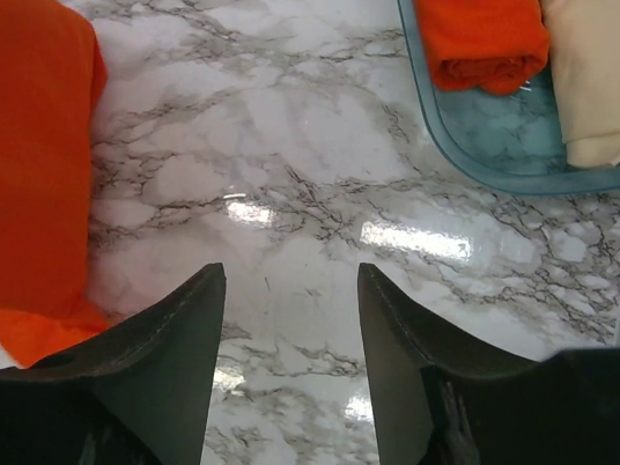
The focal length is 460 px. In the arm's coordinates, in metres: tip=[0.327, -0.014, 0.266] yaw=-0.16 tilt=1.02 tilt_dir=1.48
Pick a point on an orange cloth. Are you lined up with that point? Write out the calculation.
Orange cloth: pixel (479, 12)
Where the gripper would land if lowered straight down: (333, 278)
Offset right in the picture ≈ 0.119 m
Offset up in the picture ≈ 0.202 m
Picture right, in the arm's axes = (cos(yaw), sin(yaw)) = (cos(-0.16), sin(-0.16)) = (0.987, -0.159)
Picture up, in the arm's axes = (-sin(yaw), cos(yaw)) = (0.159, 0.987)
Move = offset right × picture right + offset up × picture up = 0.119 × (0.987, -0.159) + 0.202 × (0.159, 0.987) = (0.150, 0.180) m
Target = tip + move = (0.327, -0.014) + (0.150, 0.180) = (0.477, 0.166) m
Distance to move = √(0.150² + 0.180²) = 0.234 m
Lined up (within 0.02 m)? 0.234 ≥ 0.02, so no
